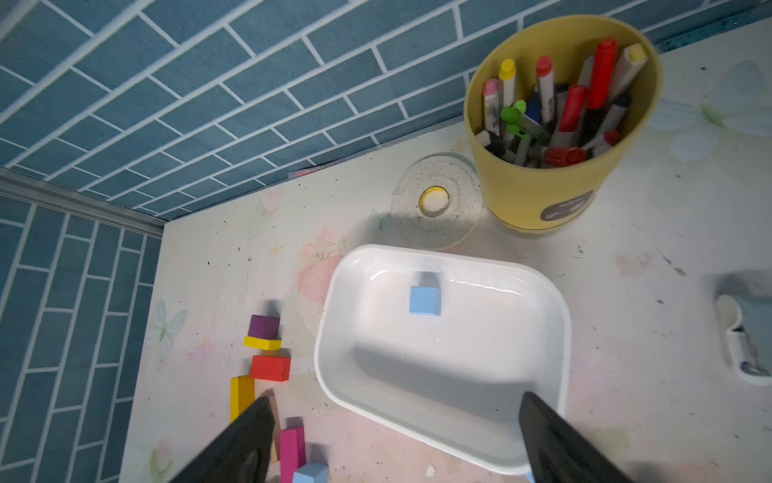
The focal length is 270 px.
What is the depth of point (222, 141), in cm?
42.5
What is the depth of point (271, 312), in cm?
44.0
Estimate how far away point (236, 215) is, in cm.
53.1
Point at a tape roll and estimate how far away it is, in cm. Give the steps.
Pixel: (440, 175)
Edges: (407, 241), (466, 165)
Size in the image = sqrt((466 - 407)^2 + (241 - 165)^2) = 96 px
Actual size ≈ 12.5 cm
Distance from the camera = focal length * actual size / size in the image = 270 * 12.5 / 96 = 35.2 cm
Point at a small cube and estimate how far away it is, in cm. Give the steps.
Pixel: (424, 296)
Edges: (410, 300), (440, 301)
Size in the image = sqrt((440 - 410)^2 + (301 - 300)^2) = 30 px
Actual size ≈ 3.4 cm
Distance from the camera = focal length * actual size / size in the image = 270 * 3.4 / 30 = 30.6 cm
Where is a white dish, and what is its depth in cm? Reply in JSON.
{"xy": [438, 376], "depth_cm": 31.6}
